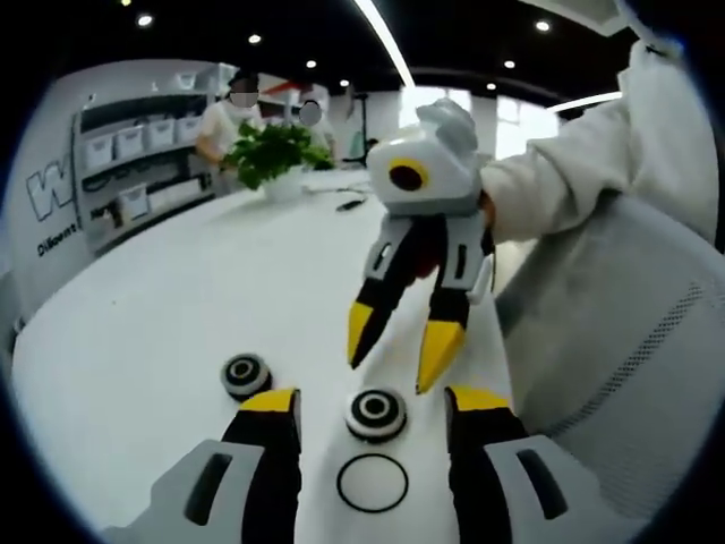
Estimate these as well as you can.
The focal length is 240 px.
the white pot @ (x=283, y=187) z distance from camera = 0.74 meters.
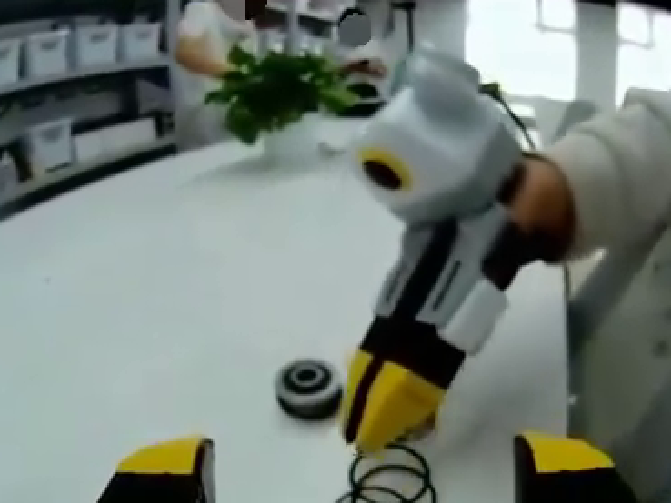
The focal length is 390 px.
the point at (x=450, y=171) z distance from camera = 0.17 meters.
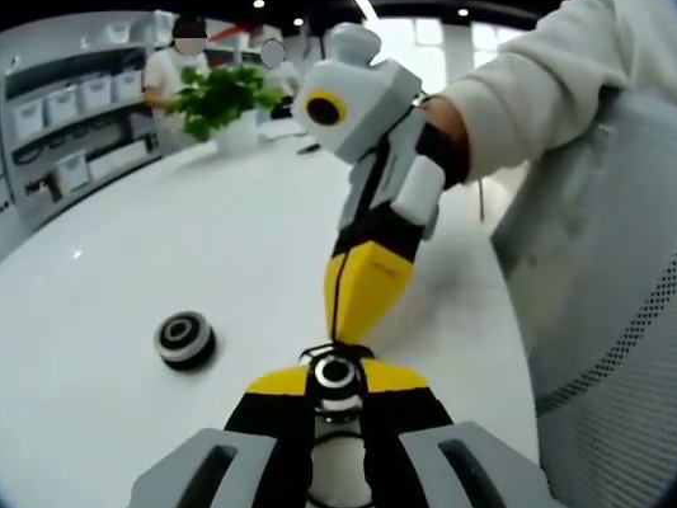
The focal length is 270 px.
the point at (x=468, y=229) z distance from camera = 0.26 meters.
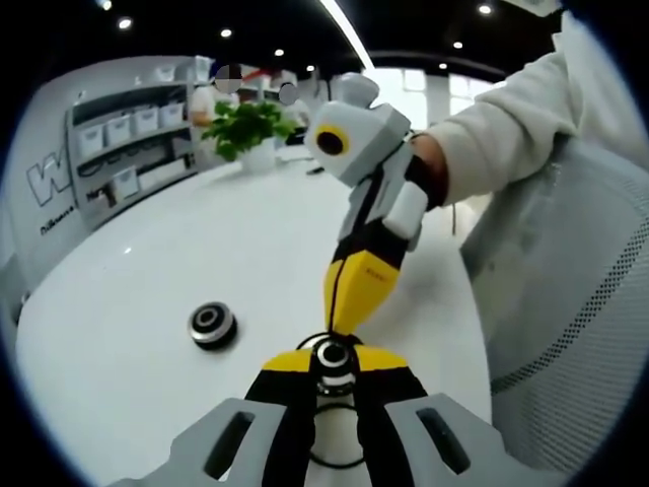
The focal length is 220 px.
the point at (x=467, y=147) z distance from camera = 0.15 meters.
